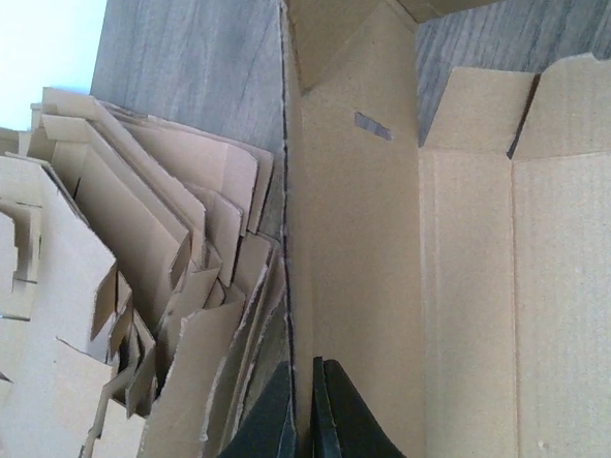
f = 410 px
Q1. Which of these two is further from the camera: the surface at (475, 430), the box at (97, 296)? Not visible? Then just say can't see it.
A1. The box at (97, 296) is farther.

Q2. Guess how far the surface at (549, 20) is from the lens.
A2. It's about 7.7 inches away.

